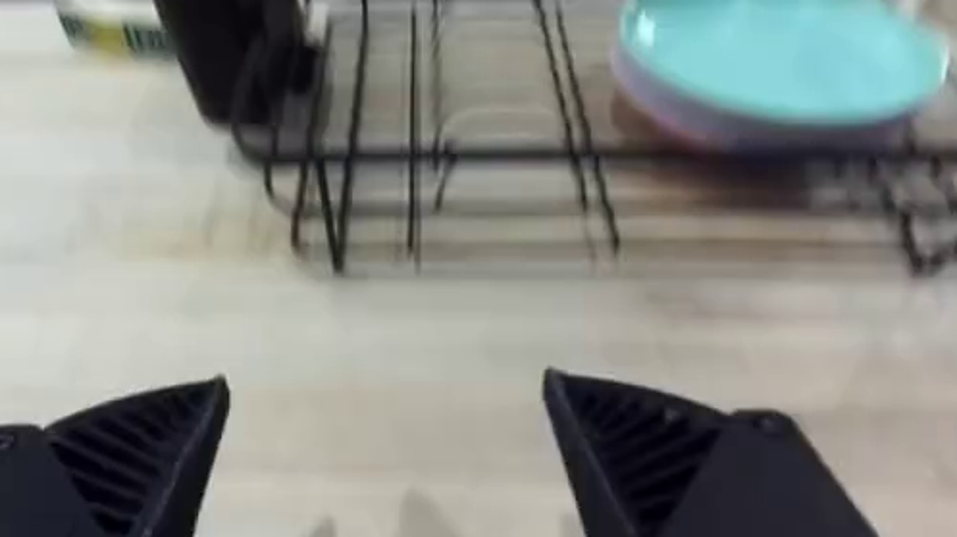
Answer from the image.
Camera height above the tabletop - 29 centimeters.
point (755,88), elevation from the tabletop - 4 centimeters.
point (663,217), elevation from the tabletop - 0 centimeters.
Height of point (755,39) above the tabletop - 4 centimeters.
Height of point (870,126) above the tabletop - 6 centimeters.
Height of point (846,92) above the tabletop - 5 centimeters.
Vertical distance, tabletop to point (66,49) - 0 centimeters.
